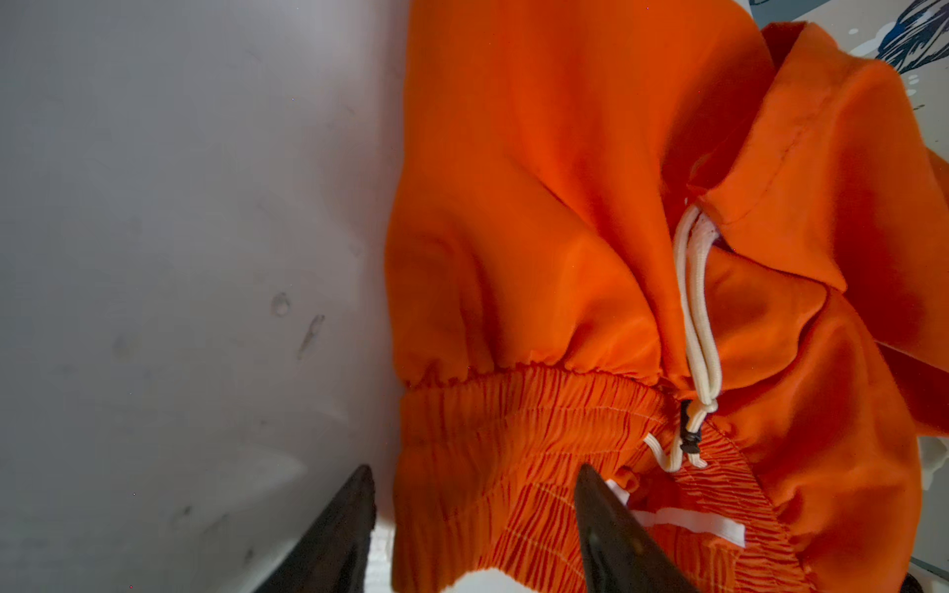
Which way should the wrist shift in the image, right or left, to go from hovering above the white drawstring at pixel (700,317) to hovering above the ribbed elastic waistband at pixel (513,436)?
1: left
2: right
1

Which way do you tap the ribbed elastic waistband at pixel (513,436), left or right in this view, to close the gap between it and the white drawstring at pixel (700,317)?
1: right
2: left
1

